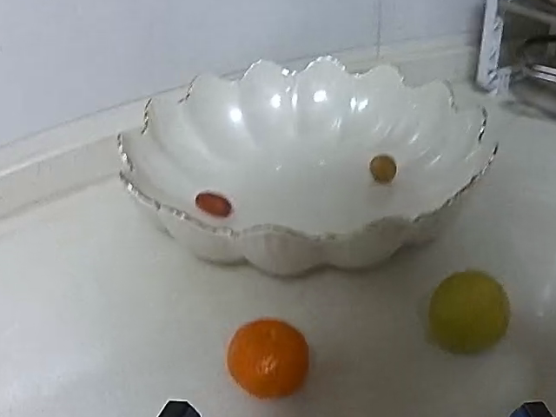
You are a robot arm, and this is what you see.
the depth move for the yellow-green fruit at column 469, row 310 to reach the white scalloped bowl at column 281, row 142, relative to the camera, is farther
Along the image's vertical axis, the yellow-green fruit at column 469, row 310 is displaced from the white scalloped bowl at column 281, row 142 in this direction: down.
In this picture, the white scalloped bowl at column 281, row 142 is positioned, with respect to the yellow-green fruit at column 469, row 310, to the left.
